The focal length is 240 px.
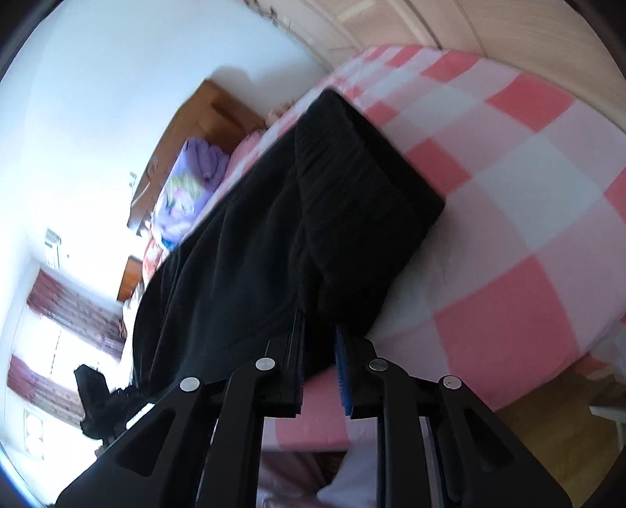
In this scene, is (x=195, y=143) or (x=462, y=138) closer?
(x=462, y=138)

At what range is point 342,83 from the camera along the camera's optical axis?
30.9 centimetres

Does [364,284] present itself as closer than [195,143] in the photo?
Yes

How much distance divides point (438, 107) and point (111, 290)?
4473mm

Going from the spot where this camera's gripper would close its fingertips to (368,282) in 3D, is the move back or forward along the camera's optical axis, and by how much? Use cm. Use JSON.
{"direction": "back", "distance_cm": 2.1}

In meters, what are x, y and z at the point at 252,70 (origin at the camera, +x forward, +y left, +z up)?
(1.275, 0.425, 1.338)

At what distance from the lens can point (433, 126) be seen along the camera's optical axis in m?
0.138

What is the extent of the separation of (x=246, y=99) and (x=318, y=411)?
189.7cm

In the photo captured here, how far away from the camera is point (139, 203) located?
6.141ft

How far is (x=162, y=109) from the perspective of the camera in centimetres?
134.7

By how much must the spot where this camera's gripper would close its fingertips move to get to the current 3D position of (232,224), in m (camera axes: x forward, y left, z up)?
(0.083, 0.075, 0.071)

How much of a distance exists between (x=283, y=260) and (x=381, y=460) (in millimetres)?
138

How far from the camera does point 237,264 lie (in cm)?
20.4

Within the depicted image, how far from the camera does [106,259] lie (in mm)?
2452

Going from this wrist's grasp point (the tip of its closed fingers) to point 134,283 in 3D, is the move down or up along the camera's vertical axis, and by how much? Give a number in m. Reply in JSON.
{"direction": "down", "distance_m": 0.278}

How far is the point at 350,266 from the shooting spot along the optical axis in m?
0.108

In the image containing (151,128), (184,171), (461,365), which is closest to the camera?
(461,365)

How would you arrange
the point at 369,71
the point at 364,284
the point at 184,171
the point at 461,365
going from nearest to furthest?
the point at 461,365, the point at 364,284, the point at 369,71, the point at 184,171

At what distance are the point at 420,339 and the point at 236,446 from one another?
0.268 ft

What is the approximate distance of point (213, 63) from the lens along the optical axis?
1.176 m

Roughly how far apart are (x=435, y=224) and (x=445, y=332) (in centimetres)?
5.4

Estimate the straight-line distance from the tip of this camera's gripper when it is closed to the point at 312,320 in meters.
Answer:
0.018

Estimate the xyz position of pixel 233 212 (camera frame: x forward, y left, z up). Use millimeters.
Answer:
(212, 73, 45)

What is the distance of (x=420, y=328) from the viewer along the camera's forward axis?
0.095 m

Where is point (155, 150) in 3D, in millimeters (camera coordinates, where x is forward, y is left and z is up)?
(1529, 1284, 915)

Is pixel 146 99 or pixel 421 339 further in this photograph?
pixel 146 99

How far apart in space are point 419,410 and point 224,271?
0.193 m
